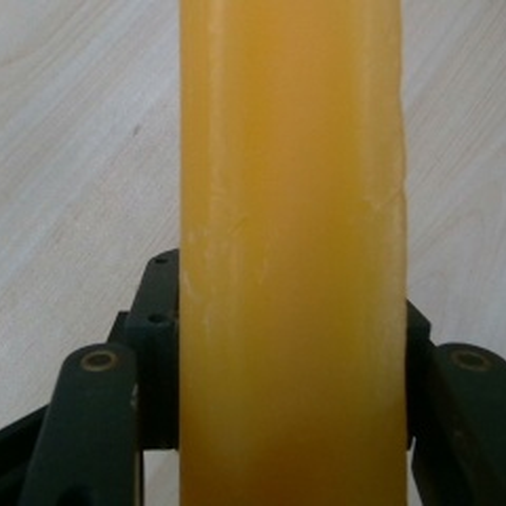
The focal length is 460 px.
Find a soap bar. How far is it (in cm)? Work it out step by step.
Pixel: (292, 247)
Edge pixels: (182, 252), (403, 252)
Apparent size = 403 - 182 = 221 px
Physical size ≈ 3.3 cm
Depth = focal length × physical size / apparent size = 460 × 3.3 / 221 = 6.9 cm
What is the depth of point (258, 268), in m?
0.064
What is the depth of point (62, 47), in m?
0.180
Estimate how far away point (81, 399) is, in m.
0.064
